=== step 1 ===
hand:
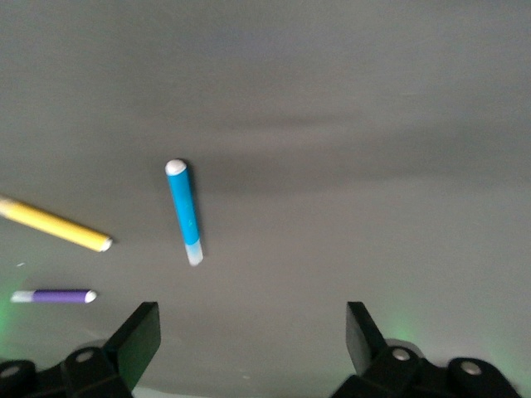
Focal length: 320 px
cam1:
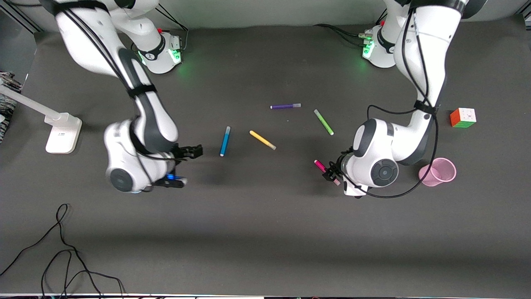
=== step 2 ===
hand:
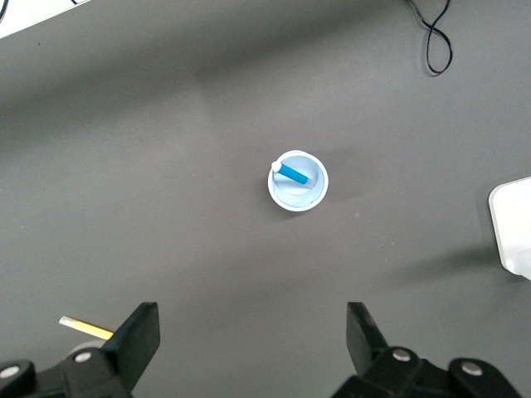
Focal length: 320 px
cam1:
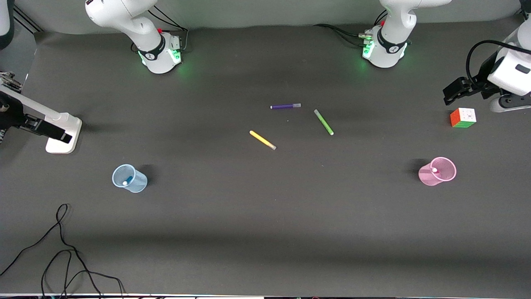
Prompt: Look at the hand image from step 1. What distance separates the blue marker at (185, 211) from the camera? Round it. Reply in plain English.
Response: 11in.

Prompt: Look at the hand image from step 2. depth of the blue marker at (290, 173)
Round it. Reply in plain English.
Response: It's roughly 20in from the lens.

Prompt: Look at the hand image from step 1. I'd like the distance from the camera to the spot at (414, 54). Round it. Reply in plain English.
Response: Roughly 7in.

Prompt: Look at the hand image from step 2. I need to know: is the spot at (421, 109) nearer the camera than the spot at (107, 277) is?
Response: Yes

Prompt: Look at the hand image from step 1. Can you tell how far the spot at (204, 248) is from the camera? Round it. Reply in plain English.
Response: Depth: 13in.

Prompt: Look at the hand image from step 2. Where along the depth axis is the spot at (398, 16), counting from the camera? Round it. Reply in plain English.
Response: The spot at (398, 16) sits about 21in away.

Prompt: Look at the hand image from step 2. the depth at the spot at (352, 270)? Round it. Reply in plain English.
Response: I'd say 24in.

